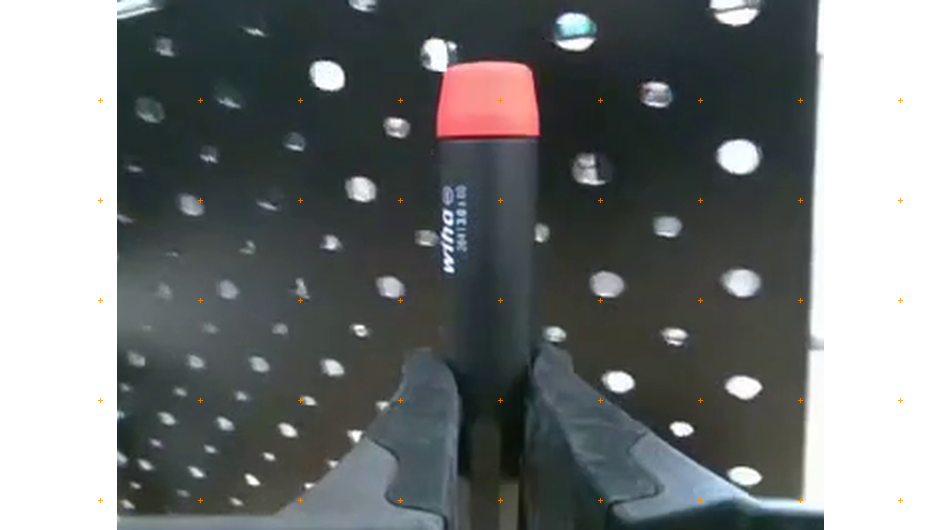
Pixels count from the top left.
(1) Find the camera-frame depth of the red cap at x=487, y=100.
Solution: approximately 9.5cm
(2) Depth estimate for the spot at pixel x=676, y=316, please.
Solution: approximately 12.9cm
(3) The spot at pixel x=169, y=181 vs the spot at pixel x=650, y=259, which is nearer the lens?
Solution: the spot at pixel x=650, y=259
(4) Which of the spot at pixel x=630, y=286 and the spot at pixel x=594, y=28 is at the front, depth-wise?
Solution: the spot at pixel x=594, y=28
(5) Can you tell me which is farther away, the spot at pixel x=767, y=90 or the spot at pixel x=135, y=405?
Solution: the spot at pixel x=135, y=405
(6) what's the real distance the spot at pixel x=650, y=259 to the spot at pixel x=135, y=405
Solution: approximately 18.3cm
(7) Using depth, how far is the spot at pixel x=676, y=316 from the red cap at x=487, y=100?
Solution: approximately 6.2cm
